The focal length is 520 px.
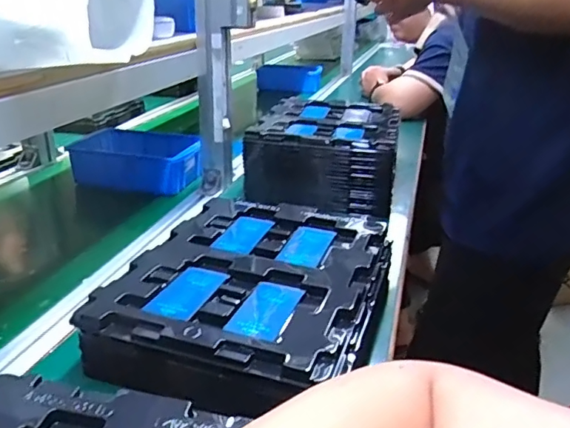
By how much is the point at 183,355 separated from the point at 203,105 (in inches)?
19.11

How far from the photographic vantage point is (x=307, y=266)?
1.656 feet

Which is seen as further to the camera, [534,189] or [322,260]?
[534,189]

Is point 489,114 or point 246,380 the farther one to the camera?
point 489,114

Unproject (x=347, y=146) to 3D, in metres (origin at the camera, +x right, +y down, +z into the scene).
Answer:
(0.090, -0.097, 0.745)

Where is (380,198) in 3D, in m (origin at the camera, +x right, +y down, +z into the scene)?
(0.139, -0.023, 0.755)

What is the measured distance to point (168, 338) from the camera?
1.303 feet

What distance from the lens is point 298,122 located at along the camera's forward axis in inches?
33.44

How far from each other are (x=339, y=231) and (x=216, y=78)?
13.26 inches

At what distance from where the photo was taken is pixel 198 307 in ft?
1.448

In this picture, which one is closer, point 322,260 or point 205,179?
point 322,260

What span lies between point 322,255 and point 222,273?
0.102 metres

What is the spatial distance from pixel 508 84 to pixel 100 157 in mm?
603

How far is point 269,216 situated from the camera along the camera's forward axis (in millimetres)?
611

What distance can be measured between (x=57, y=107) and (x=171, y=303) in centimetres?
26.4

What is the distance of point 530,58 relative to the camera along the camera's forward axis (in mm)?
612

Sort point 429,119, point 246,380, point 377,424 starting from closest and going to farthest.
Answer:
point 377,424, point 246,380, point 429,119

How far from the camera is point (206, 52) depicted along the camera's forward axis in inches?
29.92

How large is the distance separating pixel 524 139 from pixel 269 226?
1.239ft

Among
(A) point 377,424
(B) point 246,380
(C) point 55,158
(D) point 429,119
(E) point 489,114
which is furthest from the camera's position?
(D) point 429,119

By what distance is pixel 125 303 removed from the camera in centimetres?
43.8

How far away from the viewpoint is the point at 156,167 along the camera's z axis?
0.794m

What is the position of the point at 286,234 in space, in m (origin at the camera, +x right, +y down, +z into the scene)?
(0.001, 0.023, 0.572)
